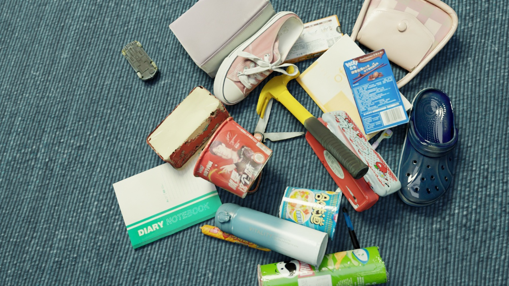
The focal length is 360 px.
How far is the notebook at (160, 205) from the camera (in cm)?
78.5
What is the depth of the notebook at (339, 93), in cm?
77.6
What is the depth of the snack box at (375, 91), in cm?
73.7
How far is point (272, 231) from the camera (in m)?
0.667
